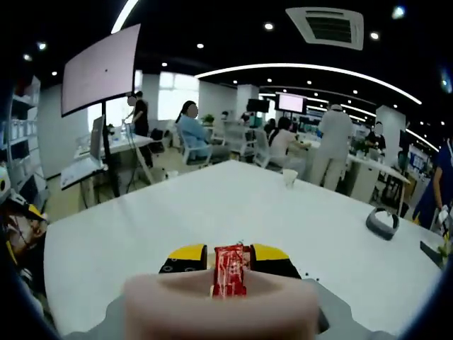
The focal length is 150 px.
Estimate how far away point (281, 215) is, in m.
0.49
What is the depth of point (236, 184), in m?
0.70
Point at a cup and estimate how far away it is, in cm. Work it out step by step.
Location: (289, 177)
Endpoints: (290, 169), (290, 187)
Span in pixels = 187 - 169 = 18 px
Actual span ≈ 8.8 cm
Depth = focal length * actual span / span in pixels = 150 * 8.8 / 18 = 73.3 cm
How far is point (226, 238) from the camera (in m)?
0.39
